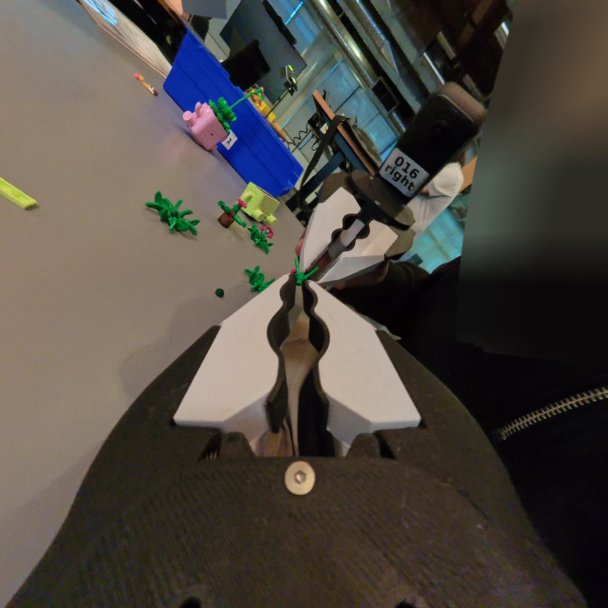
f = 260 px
### What's the distance to the spot at pixel x=67, y=167 from the camera position in mm?
about 174 mm

### Say which is more distant from the camera: the spot at pixel x=181, y=329 or the spot at pixel x=243, y=167.
the spot at pixel x=243, y=167

### how far away is the spot at pixel x=2, y=411 from the camera in this shot
[mm]
about 86 mm

### Which is nearest the camera out of the spot at pixel x=223, y=113 and the spot at pixel x=477, y=416?
the spot at pixel x=477, y=416

### How far does the spot at pixel x=166, y=437 lie from the point of view of this shot in mm?
about 61 mm

### Determine the distance from the spot at pixel x=181, y=329 to the spot at pixel x=166, y=437. [mm]
about 117 mm

